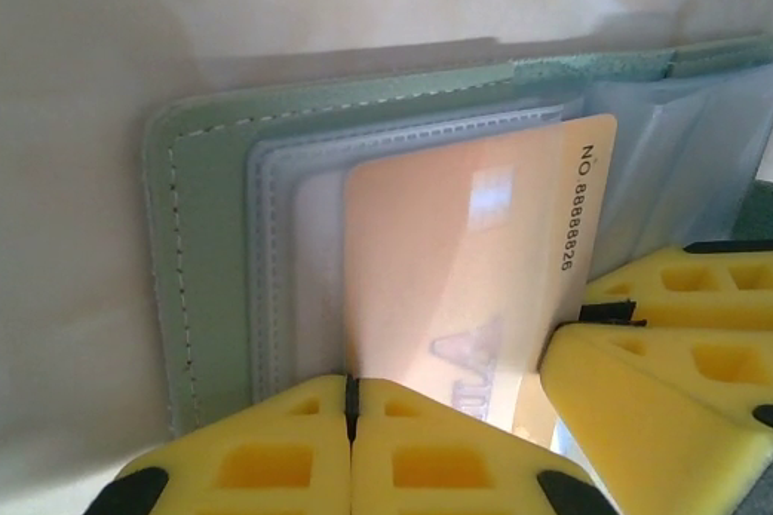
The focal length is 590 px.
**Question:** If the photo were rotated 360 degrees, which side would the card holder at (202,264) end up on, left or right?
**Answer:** Left.

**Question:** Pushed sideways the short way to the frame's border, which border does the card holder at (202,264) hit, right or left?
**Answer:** Left.

